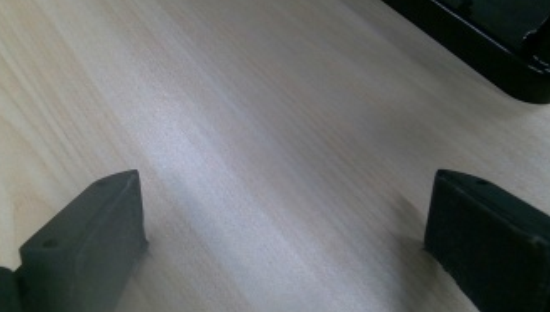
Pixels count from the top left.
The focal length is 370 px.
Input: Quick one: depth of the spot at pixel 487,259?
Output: 7.2 cm
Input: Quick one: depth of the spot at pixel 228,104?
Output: 12.7 cm
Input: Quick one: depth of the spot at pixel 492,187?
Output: 8.0 cm
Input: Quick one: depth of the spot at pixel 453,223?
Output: 8.1 cm
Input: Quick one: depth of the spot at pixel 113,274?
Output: 7.1 cm
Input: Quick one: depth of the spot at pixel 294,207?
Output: 10.8 cm
